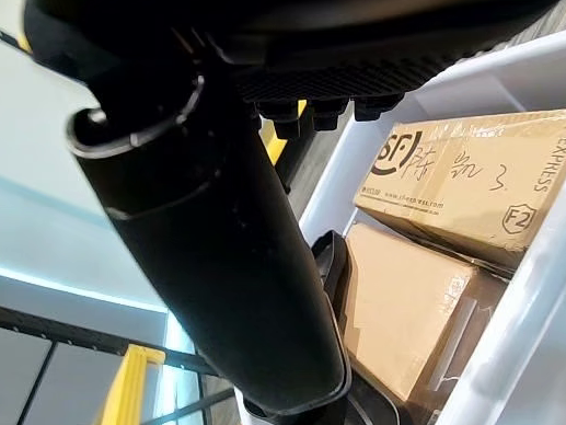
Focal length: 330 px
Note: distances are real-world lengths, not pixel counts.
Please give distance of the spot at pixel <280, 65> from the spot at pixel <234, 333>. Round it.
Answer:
2 inches
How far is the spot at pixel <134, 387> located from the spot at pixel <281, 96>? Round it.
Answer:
34 inches
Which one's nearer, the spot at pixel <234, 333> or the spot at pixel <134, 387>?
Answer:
the spot at pixel <234, 333>
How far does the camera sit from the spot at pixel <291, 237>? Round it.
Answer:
3 inches
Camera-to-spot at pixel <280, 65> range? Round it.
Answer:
2 inches
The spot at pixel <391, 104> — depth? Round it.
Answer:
4 inches
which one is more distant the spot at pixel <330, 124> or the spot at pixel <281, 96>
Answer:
the spot at pixel <330, 124>
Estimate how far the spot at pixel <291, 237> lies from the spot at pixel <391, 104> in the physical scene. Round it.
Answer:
2 inches
